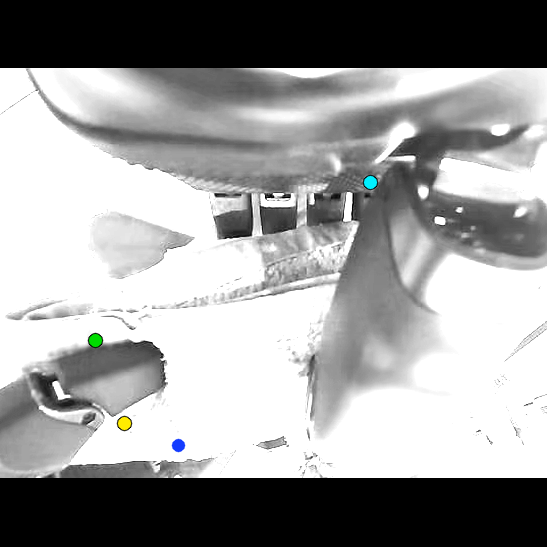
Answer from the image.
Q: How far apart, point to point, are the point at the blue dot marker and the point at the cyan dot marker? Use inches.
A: 4.8
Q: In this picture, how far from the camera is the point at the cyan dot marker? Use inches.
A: 3.2
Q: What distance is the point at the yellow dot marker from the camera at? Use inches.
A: 5.2
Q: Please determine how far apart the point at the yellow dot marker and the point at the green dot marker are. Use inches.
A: 1.4
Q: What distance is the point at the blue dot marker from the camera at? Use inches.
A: 5.0
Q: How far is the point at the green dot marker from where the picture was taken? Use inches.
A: 5.1
